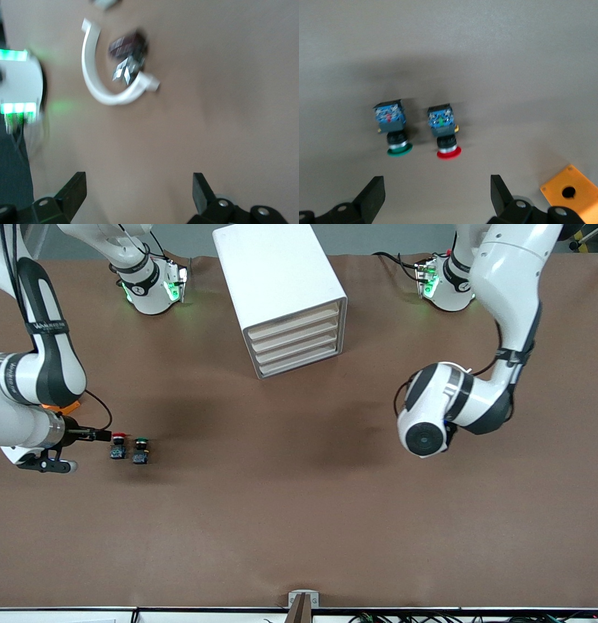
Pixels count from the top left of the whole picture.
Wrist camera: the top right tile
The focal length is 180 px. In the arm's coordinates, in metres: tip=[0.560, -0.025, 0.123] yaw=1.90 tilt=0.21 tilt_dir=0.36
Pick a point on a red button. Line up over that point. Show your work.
Red button: at (447, 134)
Going straight down, the gripper lands at: (440, 131)
Offset right in the picture ≈ 0.010 m
Offset up in the picture ≈ -0.005 m
Picture right, in the arm's axes = (cos(yaw), sin(yaw)) = (cos(1.90), sin(1.90)) = (-0.323, 0.946)
Picture up, in the arm's axes = (-sin(yaw), cos(yaw)) = (-0.946, -0.323)
Move = offset right × picture right + offset up × picture up = 0.010 × (-0.323, 0.946) + (-0.005) × (-0.946, -0.323) = (0.001, 0.011) m
New position = tip + move = (0.560, -0.025) + (0.001, 0.011) = (0.561, -0.014) m
Length of the move = √(0.001² + 0.011²) = 0.011 m
Lined up to begin with (within 0.02 m)? 0.011 < 0.02, so yes
